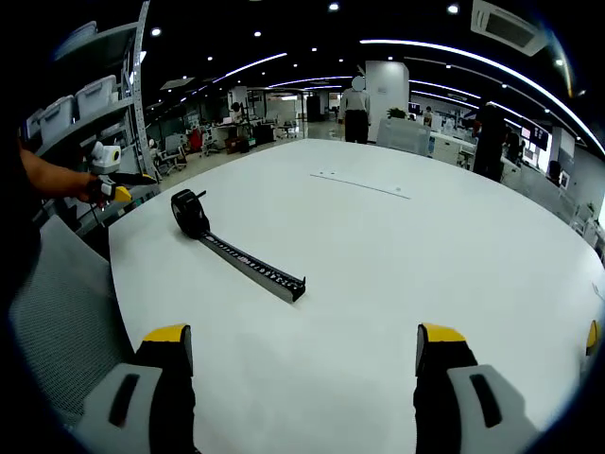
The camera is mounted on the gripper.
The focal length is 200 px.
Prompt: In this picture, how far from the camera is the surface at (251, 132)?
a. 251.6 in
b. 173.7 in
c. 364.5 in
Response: b

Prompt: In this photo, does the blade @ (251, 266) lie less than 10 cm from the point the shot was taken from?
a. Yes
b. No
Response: b

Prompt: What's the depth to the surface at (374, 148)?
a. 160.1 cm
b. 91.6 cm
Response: b

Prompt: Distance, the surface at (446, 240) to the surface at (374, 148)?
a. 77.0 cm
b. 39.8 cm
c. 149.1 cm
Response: a

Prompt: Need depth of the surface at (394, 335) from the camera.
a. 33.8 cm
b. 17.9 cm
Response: b

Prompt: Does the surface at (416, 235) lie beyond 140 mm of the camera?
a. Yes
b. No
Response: a

